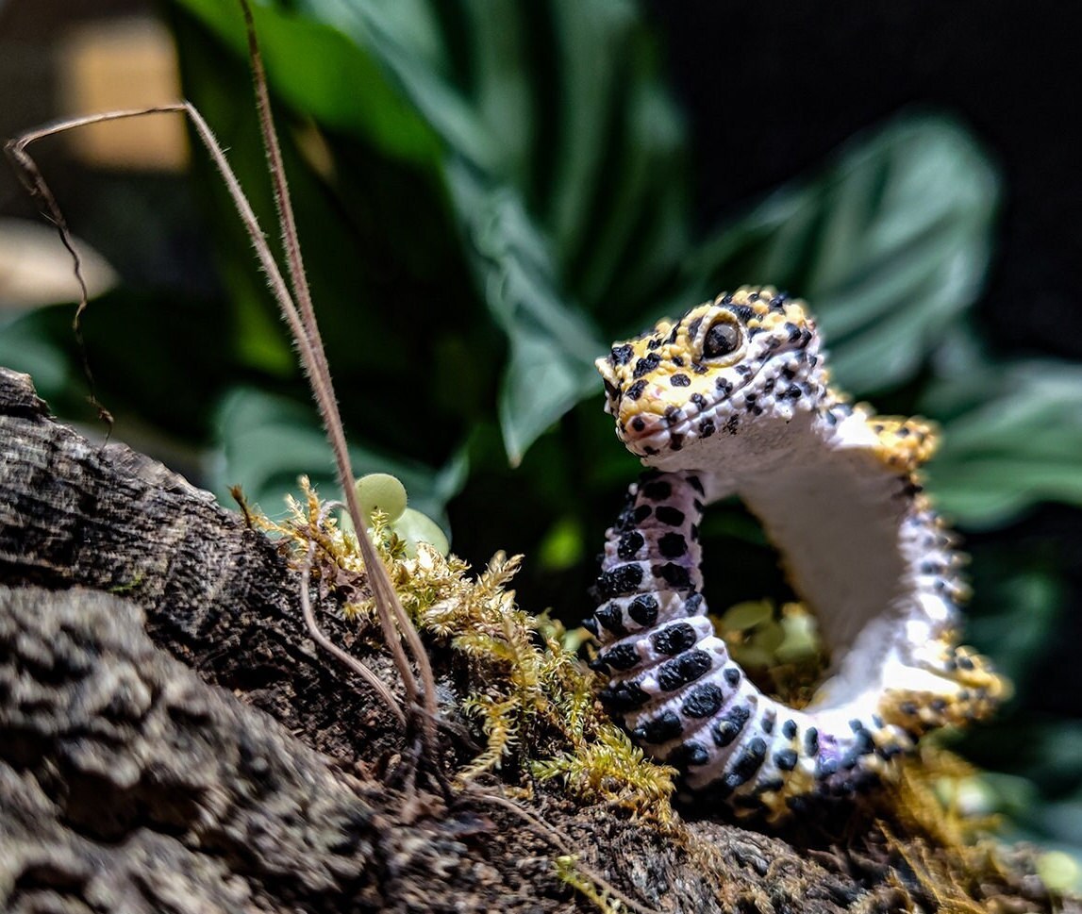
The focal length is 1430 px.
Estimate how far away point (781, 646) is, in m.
0.21
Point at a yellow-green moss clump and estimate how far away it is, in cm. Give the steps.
Pixel: (498, 661)
Endpoints: (303, 489), (670, 817)
Apparent size = √((670 - 303)² + (817 - 489)²) = 492 px
Real size ≈ 5.5 cm
Distance = focal length × real size / apparent size = 1430 × 5.5 / 492 = 16.0 cm
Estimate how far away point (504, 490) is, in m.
0.23
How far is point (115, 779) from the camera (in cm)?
13.8
